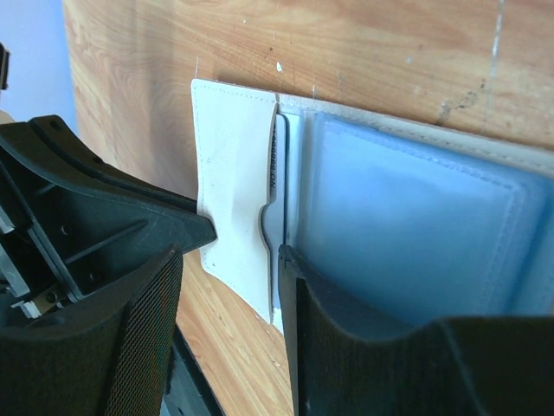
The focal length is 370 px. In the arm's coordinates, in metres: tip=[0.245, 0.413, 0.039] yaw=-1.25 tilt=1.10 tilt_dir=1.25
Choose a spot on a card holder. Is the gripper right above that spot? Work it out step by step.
Card holder: at (423, 217)
Going straight down, the gripper lands at: (263, 246)
Error right in the picture: about 0.068 m
Error up in the picture: about 0.032 m
Picture right, in the arm's axes = (cos(yaw), sin(yaw)) = (cos(-1.25), sin(-1.25)) = (0.315, -0.949)
Picture up, in the arm's axes = (-sin(yaw), cos(yaw)) = (0.949, 0.315)
Move = error right * picture right + error up * picture up = 0.068 * (0.315, -0.949) + 0.032 * (0.949, 0.315) = (0.052, -0.054) m
Target = tip + move = (0.245, 0.413) + (0.052, -0.054) = (0.297, 0.359) m
Length of the move = sqrt(0.052^2 + (-0.054)^2) = 0.075 m
Lined up (within 0.02 m)? 0.075 >= 0.02, so no
